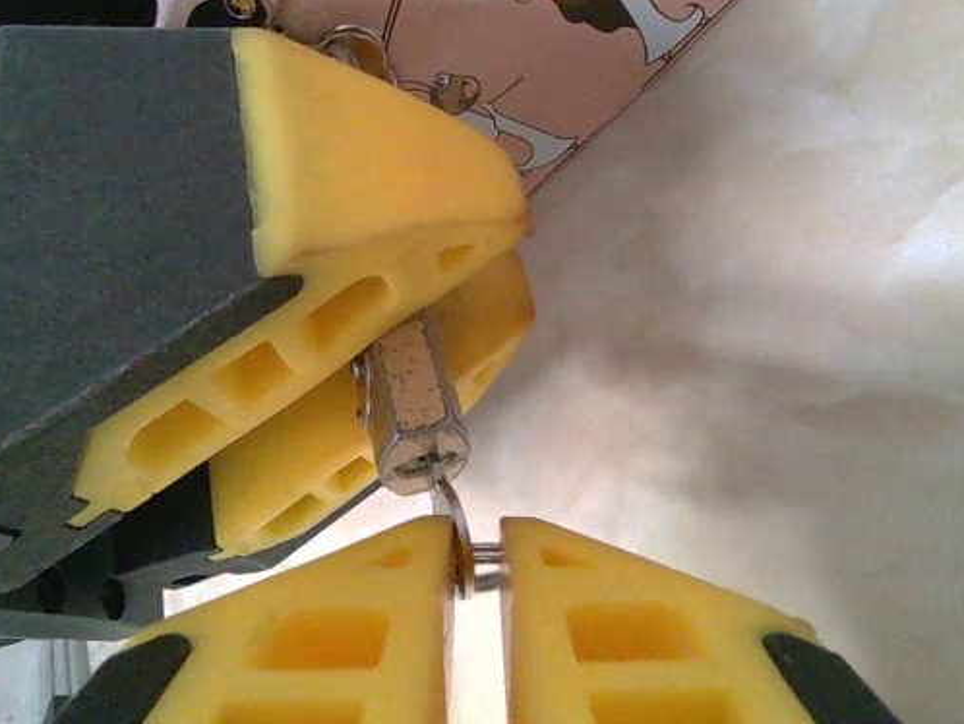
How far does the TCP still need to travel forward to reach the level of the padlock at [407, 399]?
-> 1.0 centimeters.
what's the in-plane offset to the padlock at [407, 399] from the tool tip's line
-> 0.9 centimeters to the left, then 1.6 centimeters up.
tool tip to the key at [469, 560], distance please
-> 0.2 centimeters.
